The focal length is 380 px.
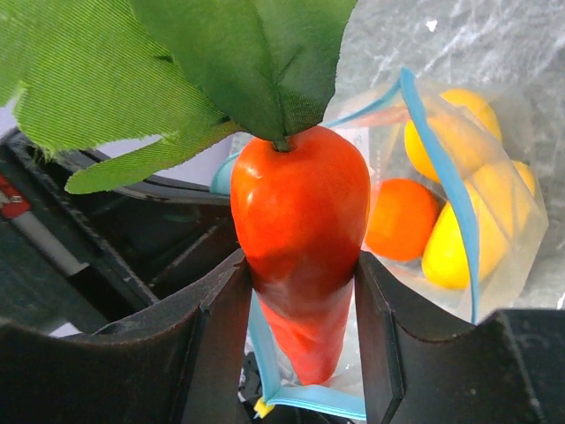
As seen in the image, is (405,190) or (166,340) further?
(405,190)

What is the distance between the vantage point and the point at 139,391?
59 millimetres

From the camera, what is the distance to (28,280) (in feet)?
0.479

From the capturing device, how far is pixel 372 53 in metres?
0.430

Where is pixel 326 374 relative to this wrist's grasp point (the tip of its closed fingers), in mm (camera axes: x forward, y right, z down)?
(40, 12, 63)

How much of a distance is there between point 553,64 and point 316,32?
0.994 feet

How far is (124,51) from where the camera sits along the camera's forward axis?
3.08 inches

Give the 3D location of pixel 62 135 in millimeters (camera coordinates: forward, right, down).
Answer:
(83, -45, -16)

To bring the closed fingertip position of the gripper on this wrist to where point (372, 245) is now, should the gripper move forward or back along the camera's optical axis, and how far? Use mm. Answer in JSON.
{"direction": "forward", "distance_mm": 197}

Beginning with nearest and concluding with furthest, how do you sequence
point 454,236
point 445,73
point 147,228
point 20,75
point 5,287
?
point 20,75 → point 5,287 → point 147,228 → point 454,236 → point 445,73

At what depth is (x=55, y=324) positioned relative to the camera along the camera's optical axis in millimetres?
161

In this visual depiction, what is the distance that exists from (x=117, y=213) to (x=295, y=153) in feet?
0.324

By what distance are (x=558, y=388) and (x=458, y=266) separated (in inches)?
10.81

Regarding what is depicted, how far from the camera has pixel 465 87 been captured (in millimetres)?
344

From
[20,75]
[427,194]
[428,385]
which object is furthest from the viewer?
[427,194]

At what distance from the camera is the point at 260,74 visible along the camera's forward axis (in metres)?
0.089

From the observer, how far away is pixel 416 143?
30.7 cm

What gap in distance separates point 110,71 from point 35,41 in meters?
0.013

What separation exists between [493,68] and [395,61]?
4.33 inches

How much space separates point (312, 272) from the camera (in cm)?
11.9

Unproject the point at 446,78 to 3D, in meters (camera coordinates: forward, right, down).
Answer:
(0.359, 0.160, -0.131)

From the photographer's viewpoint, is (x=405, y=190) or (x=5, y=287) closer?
(x=5, y=287)

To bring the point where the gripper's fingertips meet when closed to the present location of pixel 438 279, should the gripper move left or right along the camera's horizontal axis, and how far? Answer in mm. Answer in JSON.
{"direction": "right", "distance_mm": 115}

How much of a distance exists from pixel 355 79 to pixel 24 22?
0.416m

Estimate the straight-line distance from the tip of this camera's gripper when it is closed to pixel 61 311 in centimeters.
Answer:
9.6

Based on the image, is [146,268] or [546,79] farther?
[546,79]

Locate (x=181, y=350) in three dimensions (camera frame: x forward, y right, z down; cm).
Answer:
(7.4, -1.9, 2.6)
